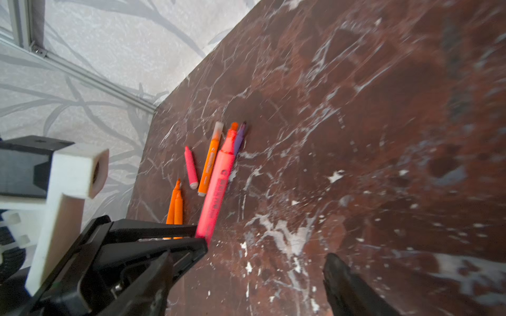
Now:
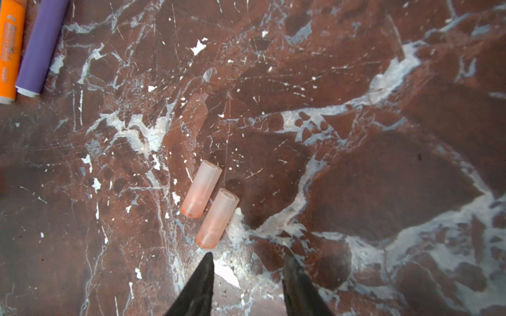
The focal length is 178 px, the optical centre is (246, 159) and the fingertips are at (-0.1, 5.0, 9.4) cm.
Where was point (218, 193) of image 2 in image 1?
out of view
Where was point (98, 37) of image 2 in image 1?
[258, 161]
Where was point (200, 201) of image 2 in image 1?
out of view
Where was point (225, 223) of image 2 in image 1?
out of view
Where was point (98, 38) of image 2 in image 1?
[259, 162]
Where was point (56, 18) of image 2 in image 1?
[236, 150]
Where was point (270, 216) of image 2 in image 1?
out of view
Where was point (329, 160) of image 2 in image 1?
out of view
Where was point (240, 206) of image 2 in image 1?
out of view
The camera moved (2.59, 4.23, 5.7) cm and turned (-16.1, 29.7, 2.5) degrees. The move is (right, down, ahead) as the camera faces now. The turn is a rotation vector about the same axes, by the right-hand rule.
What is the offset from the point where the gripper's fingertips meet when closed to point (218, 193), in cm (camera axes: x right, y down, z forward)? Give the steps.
In image 1: out of view, so can't triangulate
Depth ~ 12.2 cm
Right of the camera = (x - centre x) * depth / focal length = (218 - 246) * 12.2 / 178 = -1.9 cm
Down from the camera = (y - centre y) * depth / focal length = (193 - 159) * 12.2 / 178 = 2.3 cm
From the fingertips = (right, down, depth) - fingertips = (-1.9, 2.3, 12.2) - (-0.1, 5.0, 9.4) = (-1.8, -2.7, 2.8) cm
Between the fingers? no
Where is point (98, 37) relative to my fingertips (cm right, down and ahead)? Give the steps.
In image 1: (258, 161)
Lens distortion: small, but non-square pixels can throw off triangulation
Depth ~ 16.5 cm
Right of the camera ~ -13.7 cm
Down from the camera ~ -10.6 cm
From the fingertips = (right, down, depth) - fingertips = (-13.7, -10.6, 16.5) - (-0.1, 5.0, 9.4) = (-13.6, -15.6, 7.1) cm
Between the fingers? no
